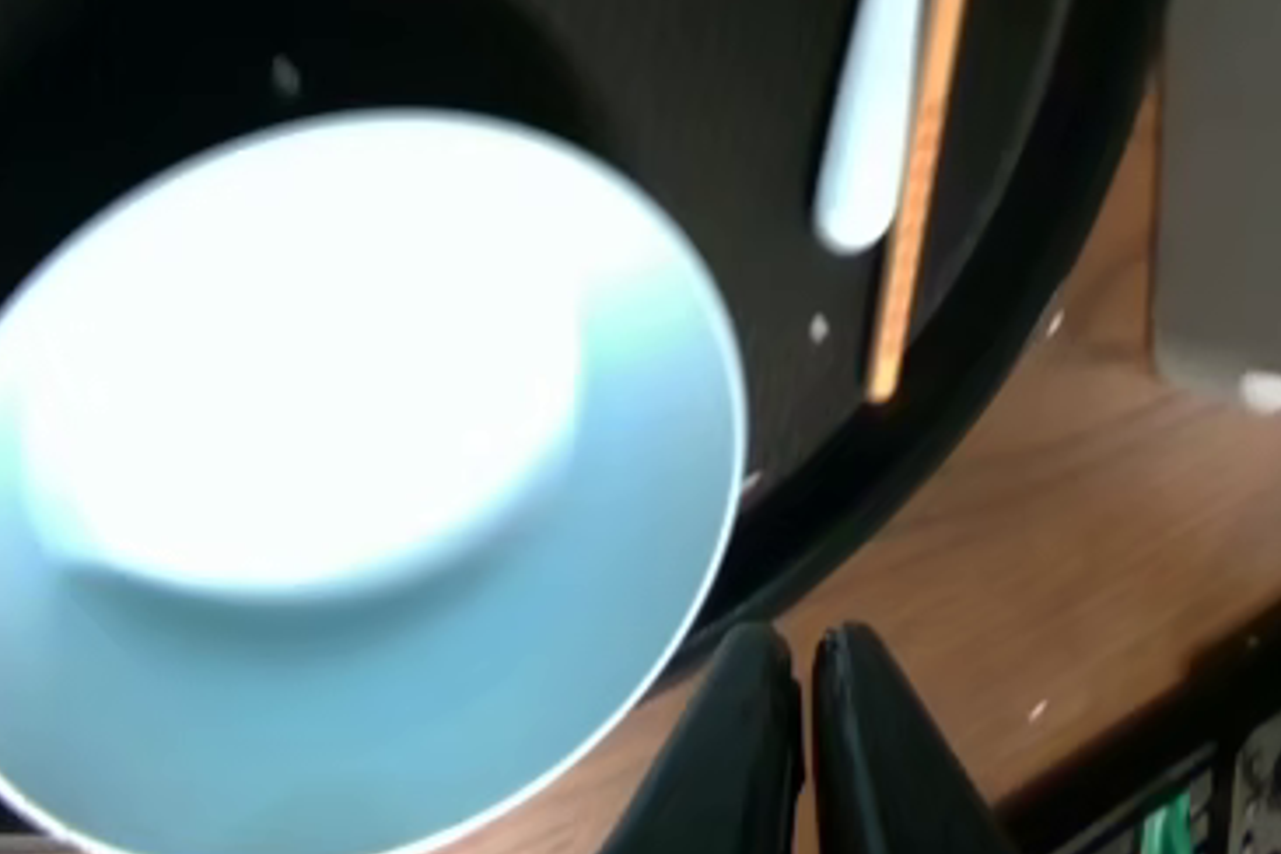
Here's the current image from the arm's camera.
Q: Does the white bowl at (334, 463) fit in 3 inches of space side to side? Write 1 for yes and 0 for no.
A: 0
